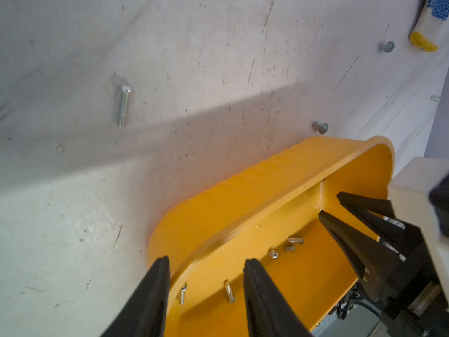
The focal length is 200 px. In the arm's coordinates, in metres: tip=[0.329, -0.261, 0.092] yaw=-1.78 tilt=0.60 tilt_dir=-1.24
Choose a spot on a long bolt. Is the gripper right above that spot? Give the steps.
Long bolt: pixel (231, 296)
Where the gripper would land: (195, 252)
Gap right in the image: about 0.064 m
Gap up in the image: about -0.099 m
Image right, in the arm's axes = (cos(yaw), sin(yaw)) = (cos(-1.78), sin(-1.78)) = (-0.208, -0.978)
Image up, in the arm's axes = (-sin(yaw), cos(yaw)) = (0.978, -0.208)
Move = gap right * image right + gap up * image up = 0.064 * (-0.208, -0.978) + (-0.099) * (0.978, -0.208) = (-0.110, -0.042) m
Goal = tip + move = (0.329, -0.261) + (-0.110, -0.042) = (0.219, -0.303) m
Length of the move = sqrt((-0.110)^2 + (-0.042)^2) = 0.118 m
Lined up (within 0.02 m)? 0.118 >= 0.02, so no
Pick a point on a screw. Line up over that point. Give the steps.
Screw: pixel (126, 90)
Where the gripper would land: (195, 252)
Gap right in the image: about -0.023 m
Gap up in the image: about 0.083 m
Image right, in the arm's axes = (cos(yaw), sin(yaw)) = (cos(-1.78), sin(-1.78)) = (-0.208, -0.978)
Image up, in the arm's axes = (-sin(yaw), cos(yaw)) = (0.978, -0.208)
Move = gap right * image right + gap up * image up = -0.023 * (-0.208, -0.978) + 0.083 * (0.978, -0.208) = (0.086, 0.005) m
Goal = tip + move = (0.329, -0.261) + (0.086, 0.005) = (0.415, -0.256) m
Length of the move = sqrt(0.086^2 + 0.005^2) = 0.086 m
Lined up before the move (within 0.02 m)? 0.086 >= 0.02, so no
